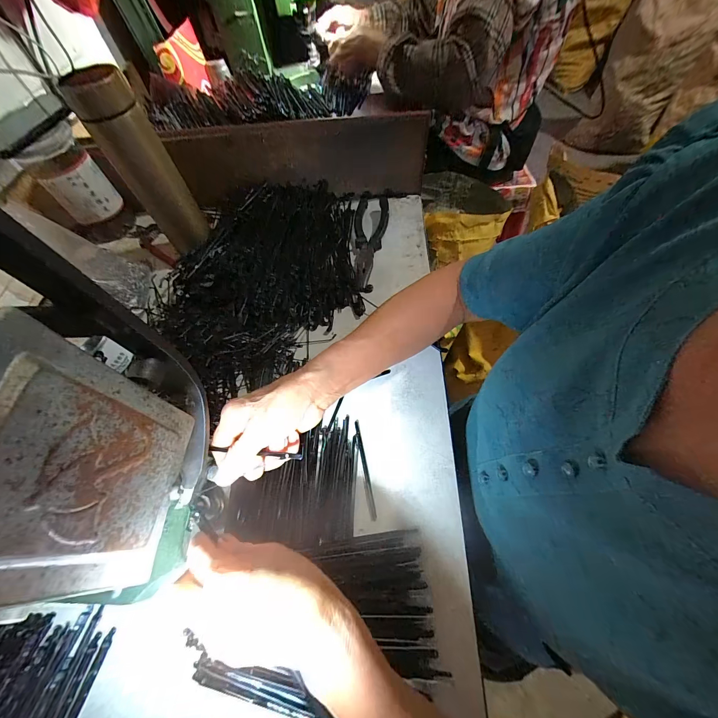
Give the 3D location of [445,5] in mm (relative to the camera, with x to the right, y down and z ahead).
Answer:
(204, -830, 735)

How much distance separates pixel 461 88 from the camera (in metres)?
0.687

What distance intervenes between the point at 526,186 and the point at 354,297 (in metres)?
0.861

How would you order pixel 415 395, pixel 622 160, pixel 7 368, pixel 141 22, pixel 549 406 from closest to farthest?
1. pixel 7 368
2. pixel 549 406
3. pixel 415 395
4. pixel 141 22
5. pixel 622 160

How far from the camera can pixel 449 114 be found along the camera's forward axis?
2.468 feet

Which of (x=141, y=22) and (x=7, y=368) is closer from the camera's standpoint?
(x=7, y=368)

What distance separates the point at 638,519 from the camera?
0.167 m

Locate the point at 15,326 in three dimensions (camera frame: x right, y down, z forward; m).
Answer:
(-0.119, -0.011, 0.109)

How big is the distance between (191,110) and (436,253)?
563 millimetres

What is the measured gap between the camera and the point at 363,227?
0.524 m

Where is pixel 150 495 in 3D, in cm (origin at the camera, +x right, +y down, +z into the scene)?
(-10.8, 7.1, 16.2)

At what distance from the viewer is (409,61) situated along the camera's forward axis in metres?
0.611

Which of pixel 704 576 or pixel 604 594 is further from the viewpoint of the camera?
pixel 604 594

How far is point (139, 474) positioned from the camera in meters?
0.156

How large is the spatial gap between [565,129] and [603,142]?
0.947 ft

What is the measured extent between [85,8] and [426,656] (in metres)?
0.925

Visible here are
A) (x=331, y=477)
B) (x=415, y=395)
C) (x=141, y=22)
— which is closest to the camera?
(x=331, y=477)

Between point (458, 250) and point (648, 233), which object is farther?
point (458, 250)

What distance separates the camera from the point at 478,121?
0.778 meters

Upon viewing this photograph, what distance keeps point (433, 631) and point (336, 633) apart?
0.112m

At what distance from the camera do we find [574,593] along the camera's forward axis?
194 mm

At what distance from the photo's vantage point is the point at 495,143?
791 millimetres
